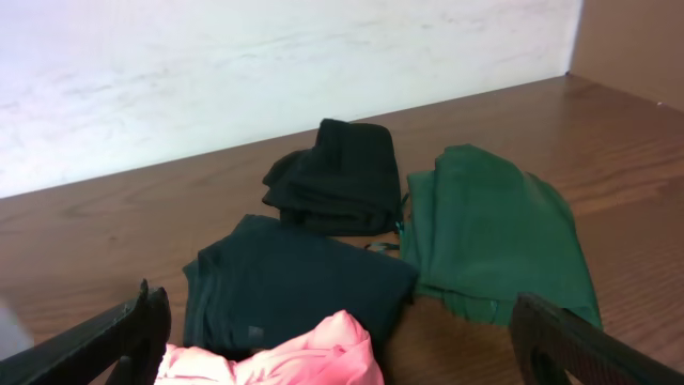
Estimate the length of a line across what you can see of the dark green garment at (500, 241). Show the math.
Physical span ≈ 13.8 cm
Edge pixels: (500, 324), (502, 158)
Apparent span = √((502 - 500)² + (324 - 158)²) = 166 px
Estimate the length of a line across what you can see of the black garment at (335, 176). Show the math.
Physical span ≈ 16.3 cm
Edge pixels: (265, 176), (398, 176)
Apparent span = 398 - 265 = 133 px
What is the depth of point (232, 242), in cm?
34.6
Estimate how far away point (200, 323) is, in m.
0.287
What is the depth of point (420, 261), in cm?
27.9
